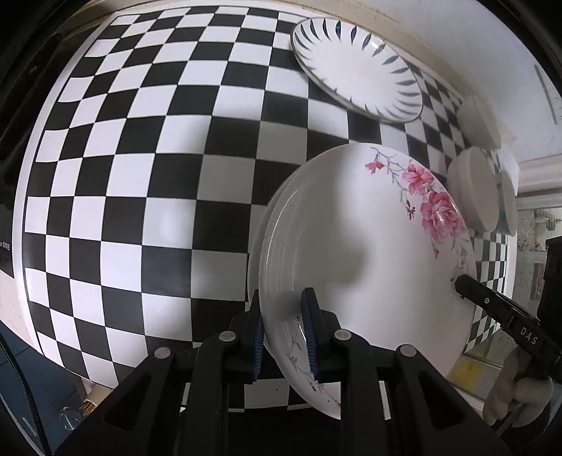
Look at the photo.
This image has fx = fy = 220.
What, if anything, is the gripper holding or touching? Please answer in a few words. A white plate with pink flowers
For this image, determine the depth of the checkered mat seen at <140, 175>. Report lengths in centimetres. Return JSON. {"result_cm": 15.4}
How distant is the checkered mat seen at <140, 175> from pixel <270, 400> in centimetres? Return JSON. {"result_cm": 25.2}
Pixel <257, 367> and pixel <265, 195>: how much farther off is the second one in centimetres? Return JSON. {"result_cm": 10.9}
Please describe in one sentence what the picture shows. A black gripper is at a large white plate decorated with pink flowers above a black-and-white checkered surface, with a smaller patterned plate and several white cups nearby.
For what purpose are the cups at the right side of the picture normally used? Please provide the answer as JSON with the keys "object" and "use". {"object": "cups", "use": "holding beverages for drinking"}
